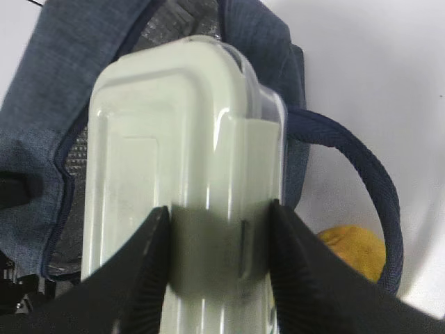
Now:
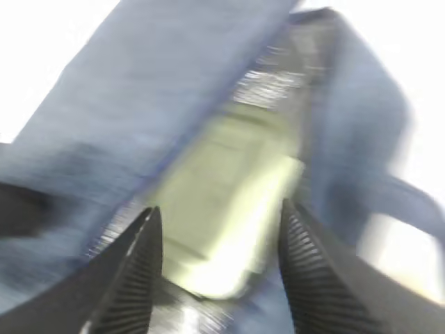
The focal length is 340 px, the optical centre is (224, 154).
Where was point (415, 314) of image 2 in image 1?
on the gripper
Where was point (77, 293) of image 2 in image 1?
on the gripper
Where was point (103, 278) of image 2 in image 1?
on the gripper
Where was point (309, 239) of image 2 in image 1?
on the gripper
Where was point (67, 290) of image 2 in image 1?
on the gripper
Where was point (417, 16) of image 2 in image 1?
out of view
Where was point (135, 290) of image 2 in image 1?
on the gripper
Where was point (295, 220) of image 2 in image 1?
on the gripper
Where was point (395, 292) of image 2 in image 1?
on the gripper
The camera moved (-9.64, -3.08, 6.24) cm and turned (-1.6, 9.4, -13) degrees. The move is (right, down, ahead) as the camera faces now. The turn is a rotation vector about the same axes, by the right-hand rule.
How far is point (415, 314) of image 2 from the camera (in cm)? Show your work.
In image 1: it moves with the camera, so can't triangulate
Estimated depth ≈ 6.0 cm
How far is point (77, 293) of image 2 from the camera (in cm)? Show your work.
In image 1: it moves with the camera, so can't triangulate
Estimated depth ≈ 6.8 cm
